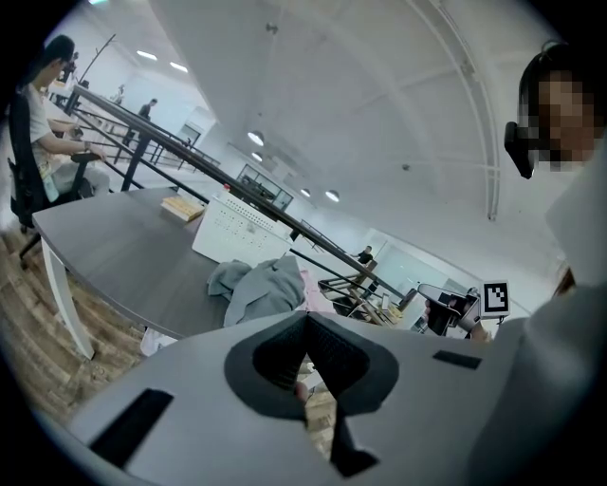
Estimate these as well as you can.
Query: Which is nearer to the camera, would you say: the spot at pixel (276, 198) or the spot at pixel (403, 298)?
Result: the spot at pixel (403, 298)
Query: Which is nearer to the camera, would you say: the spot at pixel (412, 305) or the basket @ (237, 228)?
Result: the basket @ (237, 228)
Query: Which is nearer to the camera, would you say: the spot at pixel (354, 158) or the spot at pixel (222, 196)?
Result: the spot at pixel (222, 196)
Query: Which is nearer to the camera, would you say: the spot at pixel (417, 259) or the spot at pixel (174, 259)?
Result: the spot at pixel (174, 259)
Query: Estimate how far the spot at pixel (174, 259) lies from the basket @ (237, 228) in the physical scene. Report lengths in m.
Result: about 0.23 m
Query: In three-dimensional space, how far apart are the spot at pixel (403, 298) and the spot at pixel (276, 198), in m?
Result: about 6.02 m
